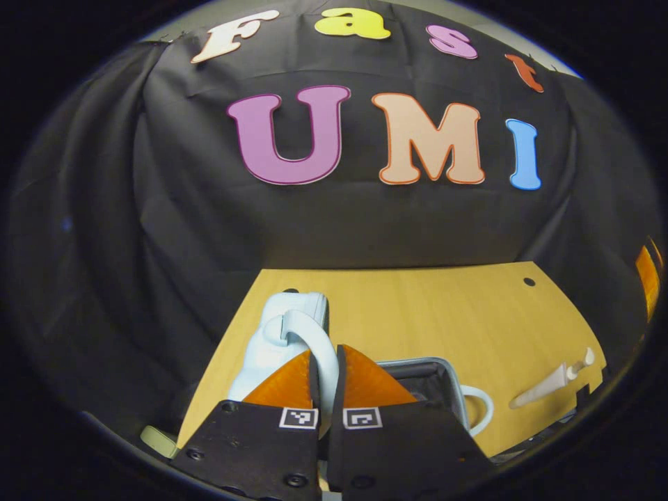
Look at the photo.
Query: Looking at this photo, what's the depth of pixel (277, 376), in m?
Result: 0.093 m.
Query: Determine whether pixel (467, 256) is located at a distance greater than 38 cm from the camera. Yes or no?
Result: Yes.
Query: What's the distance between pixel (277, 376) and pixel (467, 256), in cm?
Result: 79.3 cm.
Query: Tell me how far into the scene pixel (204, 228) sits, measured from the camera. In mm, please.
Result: 656 mm.
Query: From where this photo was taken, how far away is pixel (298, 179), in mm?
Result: 556 mm.
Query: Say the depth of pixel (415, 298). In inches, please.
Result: 23.4 in.
